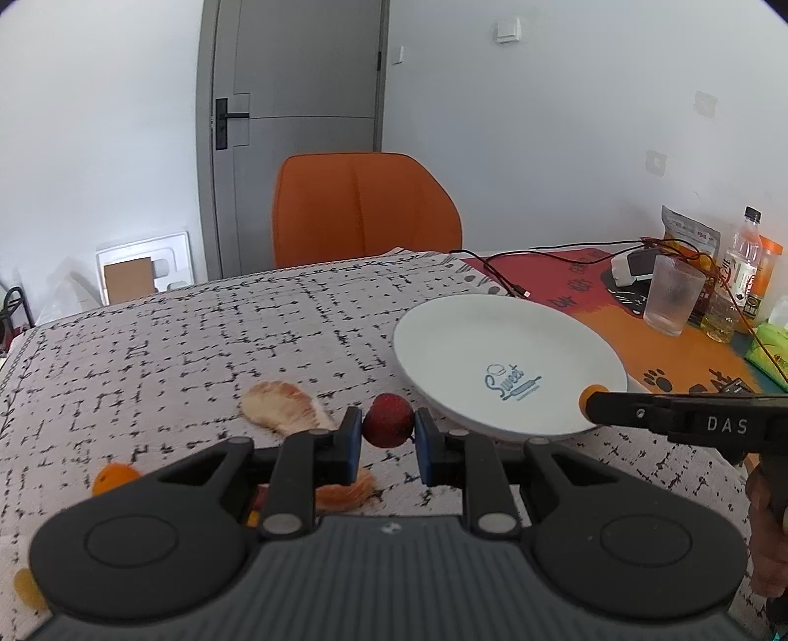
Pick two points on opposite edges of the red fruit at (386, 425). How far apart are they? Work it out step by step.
Actual size ≈ 2.1 cm
Endpoints: (376, 446), (402, 398)
Size in the image = √((402 - 376)² + (446 - 398)²) = 55 px
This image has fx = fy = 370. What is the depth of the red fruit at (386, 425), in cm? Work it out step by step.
Depth = focal length × actual size / size in the image = 370 × 2.1 / 55 = 14.1 cm
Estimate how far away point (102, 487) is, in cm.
14.8
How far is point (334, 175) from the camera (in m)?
0.765
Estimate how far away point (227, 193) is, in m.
1.441
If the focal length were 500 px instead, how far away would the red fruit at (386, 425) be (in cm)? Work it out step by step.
Depth = focal length × actual size / size in the image = 500 × 2.1 / 55 = 19.1 cm
